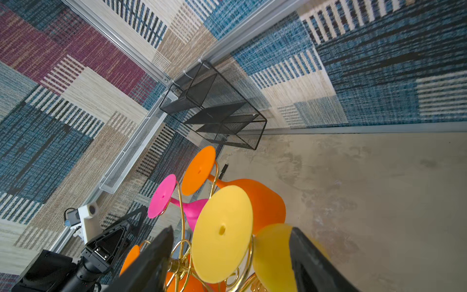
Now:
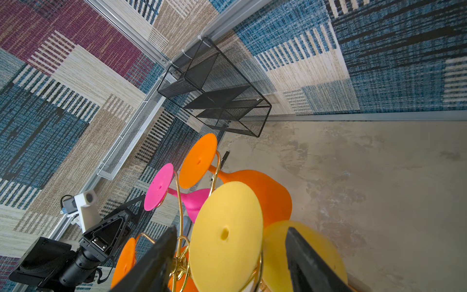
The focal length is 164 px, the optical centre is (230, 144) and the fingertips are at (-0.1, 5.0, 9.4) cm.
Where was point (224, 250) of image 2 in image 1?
[222, 243]
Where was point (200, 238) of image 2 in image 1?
[200, 234]
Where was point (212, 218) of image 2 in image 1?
[211, 218]
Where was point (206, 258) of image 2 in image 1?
[206, 249]
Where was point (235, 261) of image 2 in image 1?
[231, 250]
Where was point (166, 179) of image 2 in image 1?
[169, 189]
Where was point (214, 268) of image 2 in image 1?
[213, 257]
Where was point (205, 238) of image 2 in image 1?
[205, 233]
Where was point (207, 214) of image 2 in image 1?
[206, 215]
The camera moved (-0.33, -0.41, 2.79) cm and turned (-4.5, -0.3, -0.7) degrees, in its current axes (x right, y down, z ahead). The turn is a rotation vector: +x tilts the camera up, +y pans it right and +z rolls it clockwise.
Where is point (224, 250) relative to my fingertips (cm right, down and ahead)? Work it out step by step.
Same point in image 1: (222, 243)
Lens distortion: small
Without the rotation = (222, 243) rotated by (4.5, 0.3, 0.7) degrees = (222, 226)
Disparity in y = 226 - 250 = -24 px
Pixels from centre = 226 - 144 = 82 px
Depth = (focal length * move down - pixels from centre * move ahead) / disparity = (164 * (-0.41) - 82 * 2.79) / (-24) = (-67.24 - 228.78) / (-24) = -296.02 / (-24) = 12.3 cm
Right of the camera: about -0.4 cm
Down from the camera: about 7.4 cm
Offset = (right, down, depth) - fingertips = (-0.4, 7.4, 12.3) - (-0.1, 5.0, 9.4) = (-0.3, 2.4, 2.9) cm
Is that point where the fingertips would close? no
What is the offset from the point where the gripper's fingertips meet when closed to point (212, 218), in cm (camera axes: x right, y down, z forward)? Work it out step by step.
Same point in image 1: (211, 218)
Lens distortion: small, but non-square pixels can throw off triangulation
Depth: about 14.3 cm
Right of the camera: about -1.6 cm
Down from the camera: about 6.1 cm
Offset = (right, down, depth) - fingertips = (-1.6, 6.1, 14.3) - (-0.1, 5.0, 9.4) = (-1.5, 1.1, 4.9) cm
Is that point where the fingertips would close? no
